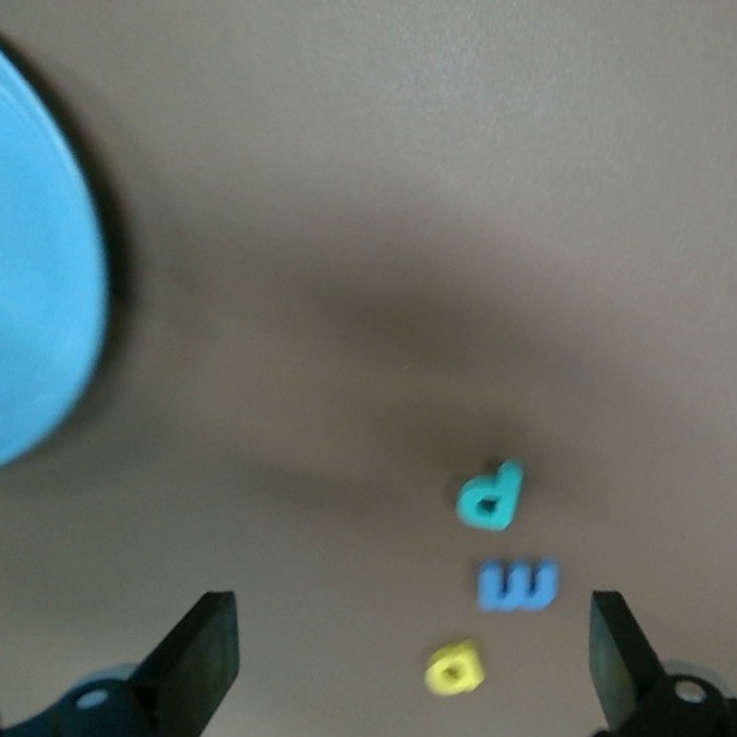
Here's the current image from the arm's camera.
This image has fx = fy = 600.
Input: Project the fingertip-to-blue plate at (31, 286) vector onto the approach axis: how long is it, in m? Leave out the unit.
Output: 0.079
Input: To get the blue plate at (31, 286) straight ahead of the gripper, up or down in its camera view?
Output: up
Input: Which way is the blue plate at (31, 286) from the gripper, left or right?
Output: left
